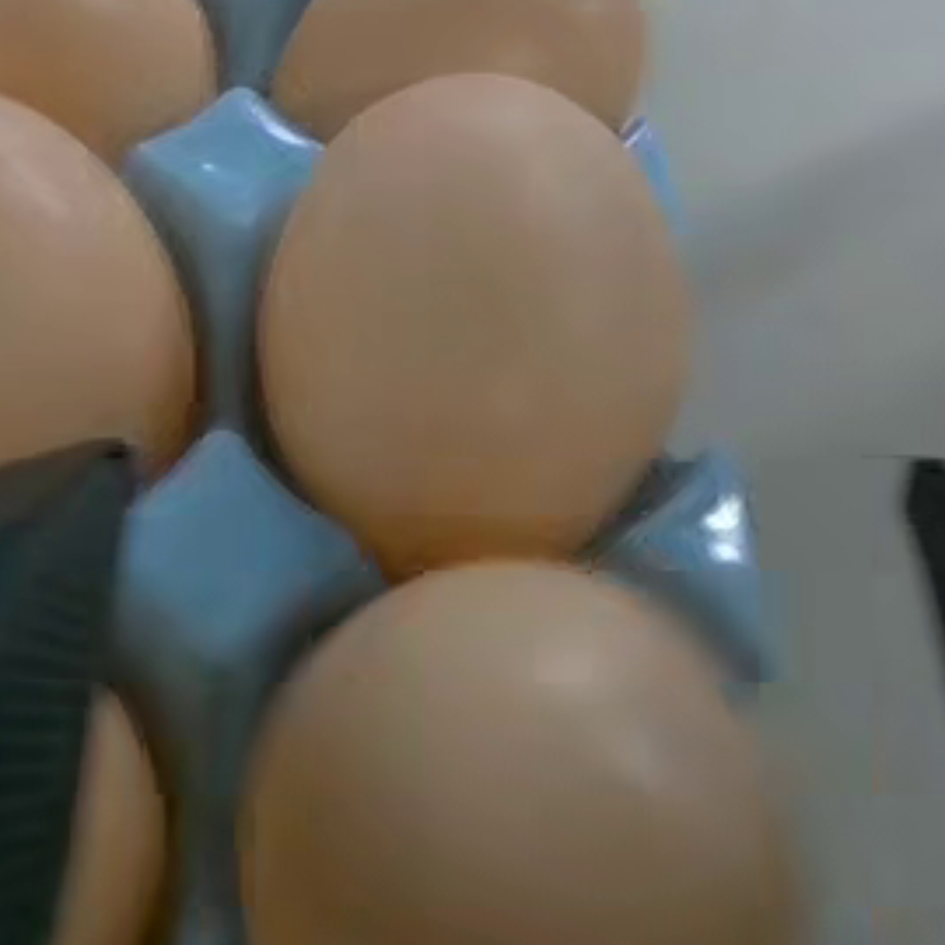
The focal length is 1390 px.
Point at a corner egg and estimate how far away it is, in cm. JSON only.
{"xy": [516, 862], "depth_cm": 8.6}
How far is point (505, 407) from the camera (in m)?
0.117
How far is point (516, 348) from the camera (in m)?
0.116
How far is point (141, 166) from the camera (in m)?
0.143
